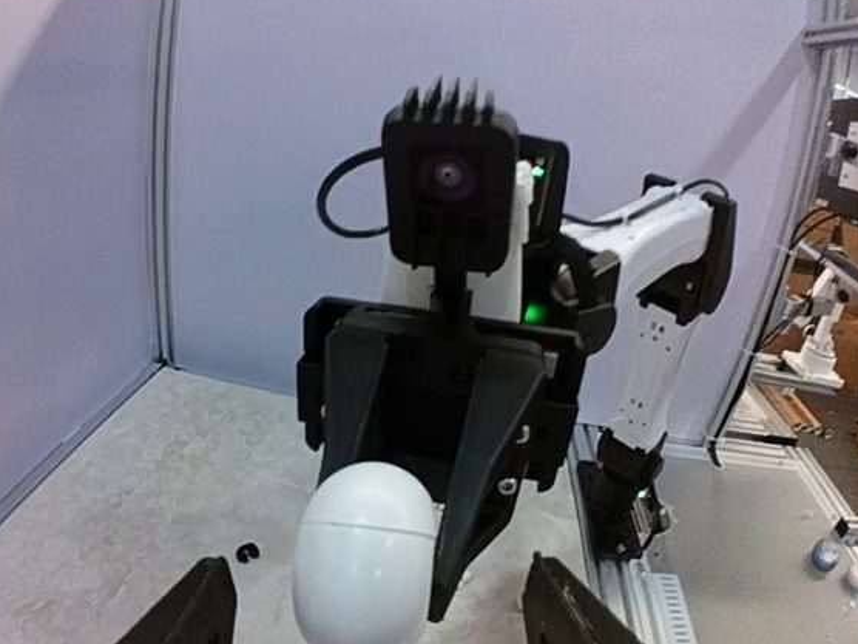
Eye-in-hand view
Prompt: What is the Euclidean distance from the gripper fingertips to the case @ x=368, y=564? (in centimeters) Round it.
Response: 2

